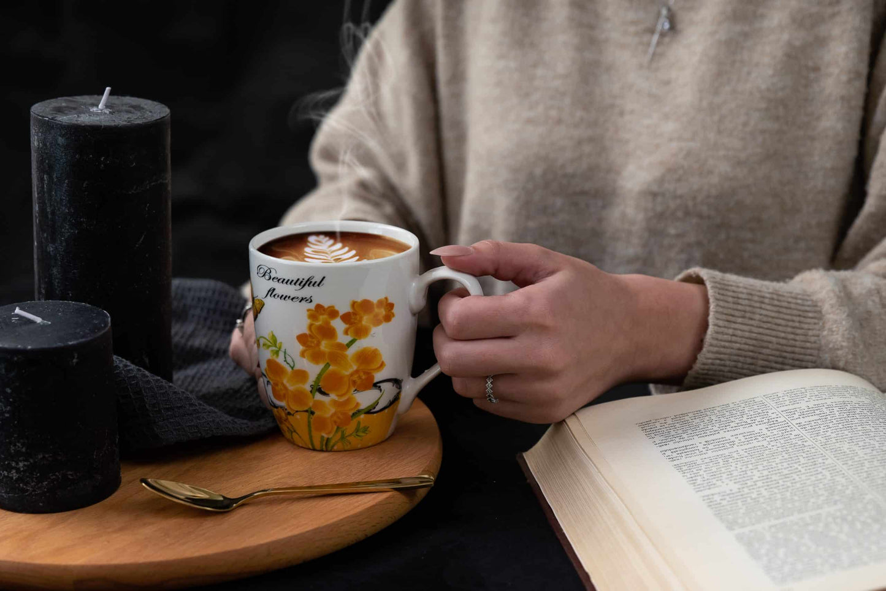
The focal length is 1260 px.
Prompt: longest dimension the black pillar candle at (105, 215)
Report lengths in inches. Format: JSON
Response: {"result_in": 5.2}

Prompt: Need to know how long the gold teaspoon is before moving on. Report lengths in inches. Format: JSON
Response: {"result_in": 5.2}

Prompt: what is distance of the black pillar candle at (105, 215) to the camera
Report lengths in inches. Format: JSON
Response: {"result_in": 23.9}

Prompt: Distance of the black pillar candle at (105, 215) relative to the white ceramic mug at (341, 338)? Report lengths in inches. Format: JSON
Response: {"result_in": 5.0}

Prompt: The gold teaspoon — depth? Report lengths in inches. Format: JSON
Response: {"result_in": 23.0}

